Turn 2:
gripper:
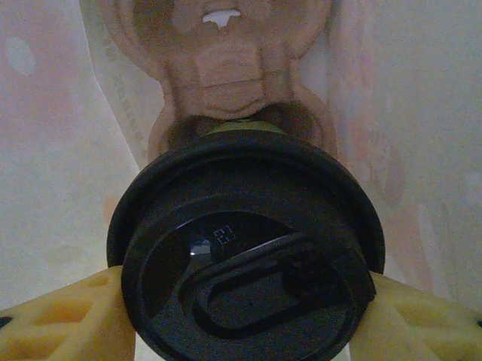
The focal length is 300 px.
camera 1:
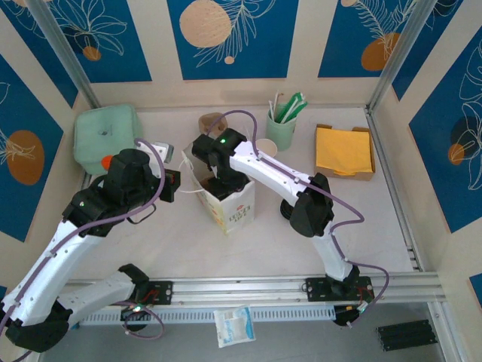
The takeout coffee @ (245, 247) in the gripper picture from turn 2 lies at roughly 7.6 centimeters from the camera.
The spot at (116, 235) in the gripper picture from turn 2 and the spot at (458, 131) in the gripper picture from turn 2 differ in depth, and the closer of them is the spot at (116, 235) in the gripper picture from turn 2.
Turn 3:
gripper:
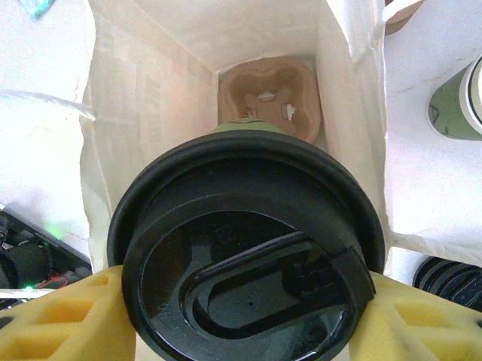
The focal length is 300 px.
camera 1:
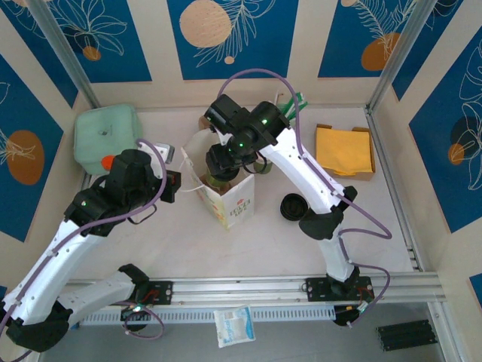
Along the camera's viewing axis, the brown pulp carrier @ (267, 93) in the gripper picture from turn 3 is 35.0 centimeters out.
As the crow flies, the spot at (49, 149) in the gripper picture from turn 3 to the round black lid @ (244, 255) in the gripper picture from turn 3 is 45.9 centimeters.
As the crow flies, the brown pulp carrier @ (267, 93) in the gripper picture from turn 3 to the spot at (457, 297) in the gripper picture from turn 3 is 30.9 centimeters.
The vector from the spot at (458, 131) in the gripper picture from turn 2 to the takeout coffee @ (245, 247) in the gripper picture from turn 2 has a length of 19.7 centimeters.
